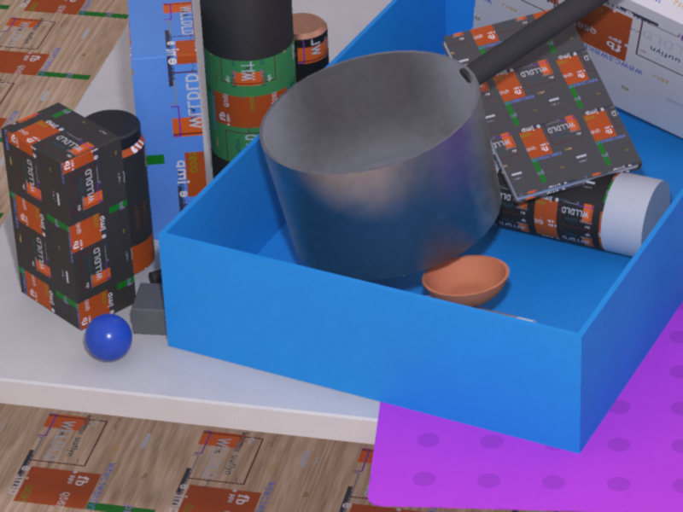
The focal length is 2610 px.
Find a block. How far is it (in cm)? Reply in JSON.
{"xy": [148, 311], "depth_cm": 236.1}
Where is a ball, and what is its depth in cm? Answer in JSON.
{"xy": [108, 337], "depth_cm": 231.7}
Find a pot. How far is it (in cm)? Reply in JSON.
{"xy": [385, 129], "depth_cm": 242.8}
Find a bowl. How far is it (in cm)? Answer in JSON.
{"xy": [467, 279], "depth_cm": 233.5}
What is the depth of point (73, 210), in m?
2.32
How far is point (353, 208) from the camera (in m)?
2.25
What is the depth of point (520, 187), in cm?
240.0
